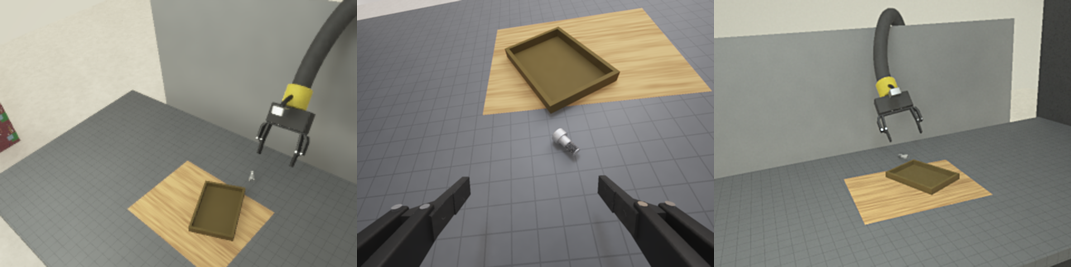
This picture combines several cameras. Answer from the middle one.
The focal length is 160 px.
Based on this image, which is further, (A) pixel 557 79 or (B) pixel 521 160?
(A) pixel 557 79

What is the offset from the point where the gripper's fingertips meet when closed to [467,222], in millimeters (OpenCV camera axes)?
(-73, 54, 42)

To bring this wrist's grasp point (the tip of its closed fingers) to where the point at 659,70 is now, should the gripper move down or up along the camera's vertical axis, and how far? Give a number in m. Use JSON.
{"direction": "up", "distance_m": 0.143}

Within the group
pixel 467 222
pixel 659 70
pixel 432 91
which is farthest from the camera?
pixel 432 91

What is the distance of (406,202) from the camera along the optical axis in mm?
194

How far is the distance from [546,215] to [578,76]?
0.698 ft

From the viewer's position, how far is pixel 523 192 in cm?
18.4

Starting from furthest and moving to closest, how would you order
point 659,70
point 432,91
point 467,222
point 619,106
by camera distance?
point 432,91 > point 659,70 > point 619,106 > point 467,222

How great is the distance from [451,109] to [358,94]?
223mm

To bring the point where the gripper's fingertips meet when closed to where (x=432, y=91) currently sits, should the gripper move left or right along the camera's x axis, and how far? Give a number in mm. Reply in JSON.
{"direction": "left", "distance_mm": 188}

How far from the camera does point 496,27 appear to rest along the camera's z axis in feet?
1.294

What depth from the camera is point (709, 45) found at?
27.1 centimetres

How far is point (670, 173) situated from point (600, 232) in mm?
101

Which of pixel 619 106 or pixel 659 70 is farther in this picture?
pixel 659 70

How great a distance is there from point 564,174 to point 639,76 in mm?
200

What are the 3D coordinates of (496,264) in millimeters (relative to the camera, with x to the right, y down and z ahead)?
(-37, 124, 153)

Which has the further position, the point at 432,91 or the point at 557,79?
the point at 432,91

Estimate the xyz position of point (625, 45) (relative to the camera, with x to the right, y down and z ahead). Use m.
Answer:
(0.166, -0.163, 0.297)

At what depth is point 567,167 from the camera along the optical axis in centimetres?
19.3

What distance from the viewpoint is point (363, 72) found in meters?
0.362

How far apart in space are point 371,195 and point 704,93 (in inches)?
18.23

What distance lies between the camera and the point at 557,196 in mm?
177

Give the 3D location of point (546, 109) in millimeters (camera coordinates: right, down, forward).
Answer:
(16, -37, 243)

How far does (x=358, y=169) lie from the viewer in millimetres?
227

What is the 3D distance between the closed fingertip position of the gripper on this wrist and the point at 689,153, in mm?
185

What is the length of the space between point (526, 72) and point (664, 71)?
8.55 inches

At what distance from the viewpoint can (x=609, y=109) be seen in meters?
0.229
